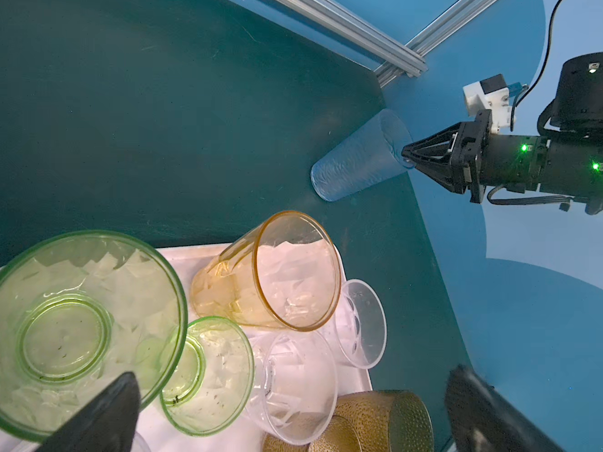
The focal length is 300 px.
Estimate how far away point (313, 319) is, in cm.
22.5
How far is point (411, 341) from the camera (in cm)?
51.1
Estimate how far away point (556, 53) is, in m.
0.51
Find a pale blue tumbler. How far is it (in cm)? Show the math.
Location: (363, 161)
Edge pixels: (346, 138), (377, 182)
Span in pixels = √((377 - 346)² + (182 - 138)²) = 54 px
Physical span ≈ 7.0 cm
Depth = focal length · physical span / span in pixels = 300 · 7.0 / 54 = 38.9 cm
